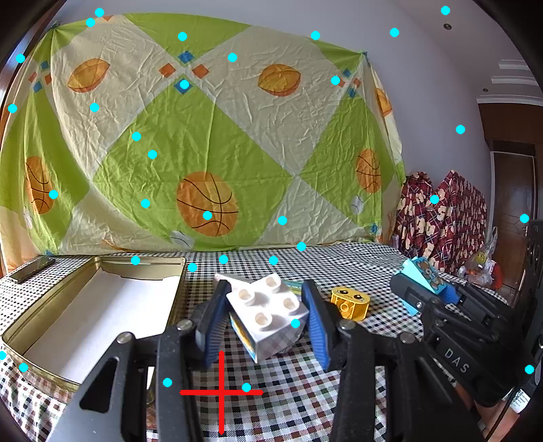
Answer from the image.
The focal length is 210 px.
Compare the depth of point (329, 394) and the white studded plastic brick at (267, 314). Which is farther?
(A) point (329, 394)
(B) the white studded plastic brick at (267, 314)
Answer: A
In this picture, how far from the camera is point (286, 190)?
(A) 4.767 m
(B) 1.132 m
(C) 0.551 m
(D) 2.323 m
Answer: C
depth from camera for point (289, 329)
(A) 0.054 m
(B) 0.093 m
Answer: B
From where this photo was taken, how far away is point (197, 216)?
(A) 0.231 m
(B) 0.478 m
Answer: B
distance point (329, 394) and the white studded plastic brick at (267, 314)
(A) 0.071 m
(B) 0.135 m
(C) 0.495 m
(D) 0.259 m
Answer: B
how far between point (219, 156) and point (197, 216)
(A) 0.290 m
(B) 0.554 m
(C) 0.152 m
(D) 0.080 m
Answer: C
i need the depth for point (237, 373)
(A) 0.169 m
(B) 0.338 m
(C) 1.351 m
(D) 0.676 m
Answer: A
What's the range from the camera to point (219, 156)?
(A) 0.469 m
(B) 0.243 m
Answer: A
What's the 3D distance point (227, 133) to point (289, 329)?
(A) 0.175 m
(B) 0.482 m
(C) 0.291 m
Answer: B
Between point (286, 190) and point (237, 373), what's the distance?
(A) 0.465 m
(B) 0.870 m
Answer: A
